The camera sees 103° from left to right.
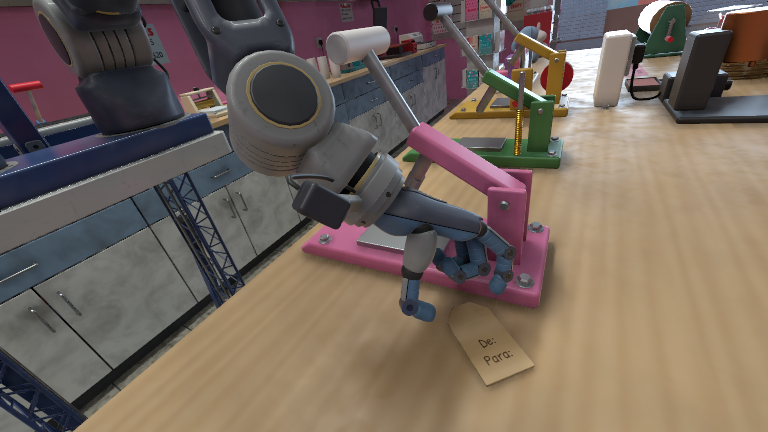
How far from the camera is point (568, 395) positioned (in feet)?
0.740

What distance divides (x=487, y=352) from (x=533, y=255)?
121 millimetres

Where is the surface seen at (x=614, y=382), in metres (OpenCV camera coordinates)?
(0.170, 0.123, 0.228)

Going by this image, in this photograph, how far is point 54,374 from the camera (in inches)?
45.30

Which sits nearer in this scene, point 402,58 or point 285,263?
point 285,263

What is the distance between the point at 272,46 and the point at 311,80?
0.035 m

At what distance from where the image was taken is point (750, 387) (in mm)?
212

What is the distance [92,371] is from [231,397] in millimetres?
1514

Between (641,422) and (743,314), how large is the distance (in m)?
0.150

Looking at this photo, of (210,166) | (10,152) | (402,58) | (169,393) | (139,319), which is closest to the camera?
(169,393)

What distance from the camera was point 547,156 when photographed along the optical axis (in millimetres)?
531

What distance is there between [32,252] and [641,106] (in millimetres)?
1896

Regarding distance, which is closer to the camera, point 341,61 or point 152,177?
point 341,61

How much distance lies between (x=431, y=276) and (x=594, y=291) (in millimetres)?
157

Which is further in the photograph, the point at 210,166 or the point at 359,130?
the point at 210,166

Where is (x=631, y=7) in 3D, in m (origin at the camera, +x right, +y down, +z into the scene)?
(6.922, -5.831, 8.641)

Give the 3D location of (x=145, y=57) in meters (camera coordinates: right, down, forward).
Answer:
(-0.423, -0.281, 0.548)

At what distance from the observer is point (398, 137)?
329.6 cm

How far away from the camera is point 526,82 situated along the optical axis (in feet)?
2.497

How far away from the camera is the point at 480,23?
2.416 metres

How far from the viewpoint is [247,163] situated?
243 millimetres

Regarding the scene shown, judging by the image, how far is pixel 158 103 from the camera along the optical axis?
0.556m

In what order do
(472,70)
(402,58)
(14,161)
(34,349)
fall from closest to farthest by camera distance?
(14,161), (34,349), (472,70), (402,58)
